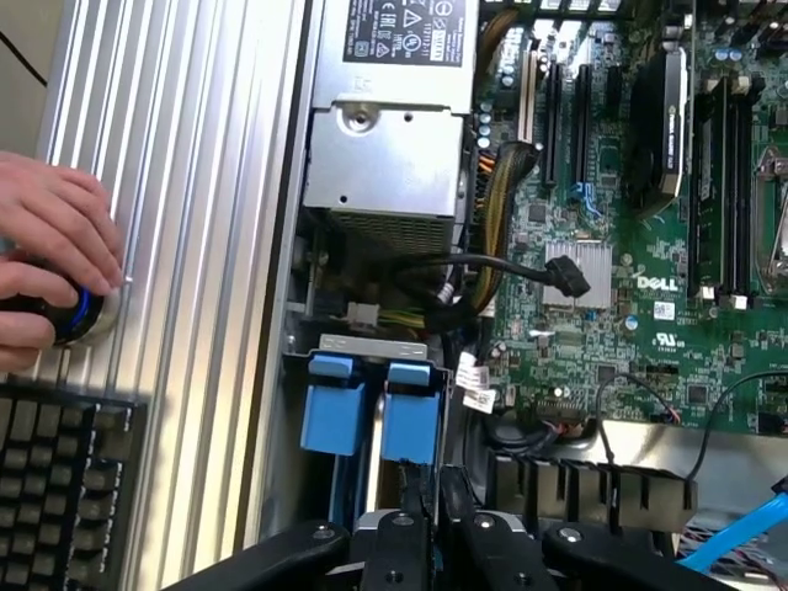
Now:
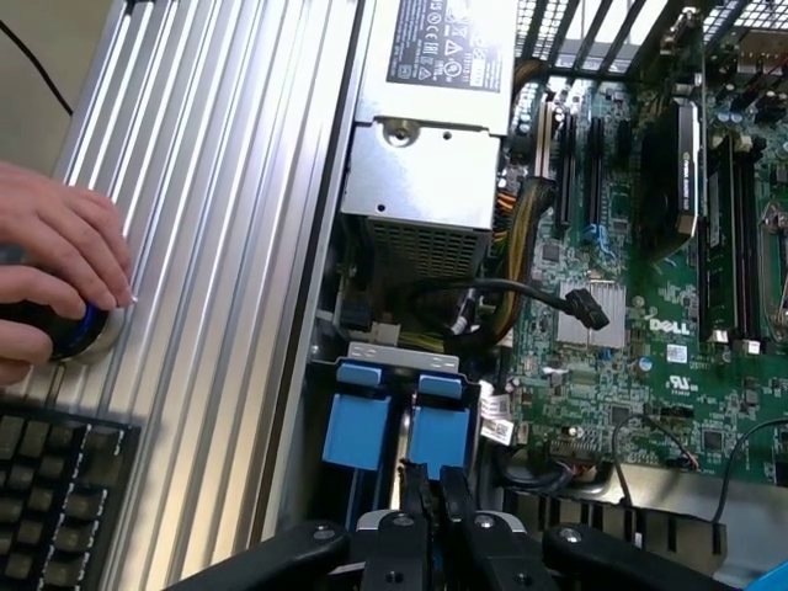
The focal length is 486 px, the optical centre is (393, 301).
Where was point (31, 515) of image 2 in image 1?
[54, 489]
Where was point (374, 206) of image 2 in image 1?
[337, 197]
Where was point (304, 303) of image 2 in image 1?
[272, 300]
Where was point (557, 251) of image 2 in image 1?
[543, 212]
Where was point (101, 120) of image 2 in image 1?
[76, 94]
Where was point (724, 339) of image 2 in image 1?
[711, 295]
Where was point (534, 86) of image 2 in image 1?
[520, 31]
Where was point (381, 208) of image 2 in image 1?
[343, 199]
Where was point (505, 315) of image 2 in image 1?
[483, 289]
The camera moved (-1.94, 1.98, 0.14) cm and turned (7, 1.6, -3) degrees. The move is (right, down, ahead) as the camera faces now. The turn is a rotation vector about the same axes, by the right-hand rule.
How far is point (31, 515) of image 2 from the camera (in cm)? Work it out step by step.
Same point in image 1: (54, 489)
Lens distortion: small
Without the rotation = (54, 489) rotated by (-7, -1.6, 3) degrees = (2, 546)
Disparity in y = 546 − 515 = 31 px
Pixels from centre = 546 − 301 = 245 px
Depth = (focal length × move down − pixels from centre × move ahead) ÷ disparity = (486 × 1.98 − 245 × 0.14) ÷ 31 = (962.28 − 34.3) ÷ 31 = 927.98 ÷ 31 = 29.9 cm
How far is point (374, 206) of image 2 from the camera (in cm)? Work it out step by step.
Same point in image 1: (337, 197)
Lens distortion: small
Without the rotation = (337, 197) rotated by (-7, -1.6, 3) degrees = (328, 254)
Disparity in y = 254 − 206 = 48 px
Pixels from centre = 254 − 301 = -47 px
Depth = (focal length × move down − pixels from centre × move ahead) ÷ disparity = (486 × 1.98 − (-47) × 0.14) ÷ 48 = (962.28 − (-6.58)) ÷ 48 = 968.86 ÷ 48 = 20.2 cm
